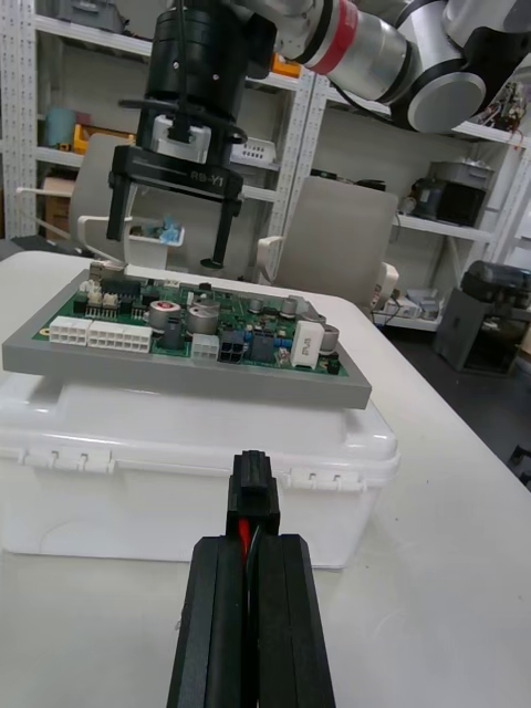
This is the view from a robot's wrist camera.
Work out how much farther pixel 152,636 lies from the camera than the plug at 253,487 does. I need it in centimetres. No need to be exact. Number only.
13
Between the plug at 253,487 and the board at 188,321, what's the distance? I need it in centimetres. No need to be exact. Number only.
17
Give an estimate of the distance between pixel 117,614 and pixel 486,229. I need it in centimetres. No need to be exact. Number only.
332
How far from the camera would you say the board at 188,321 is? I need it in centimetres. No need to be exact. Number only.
26
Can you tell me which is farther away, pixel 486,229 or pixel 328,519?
pixel 486,229
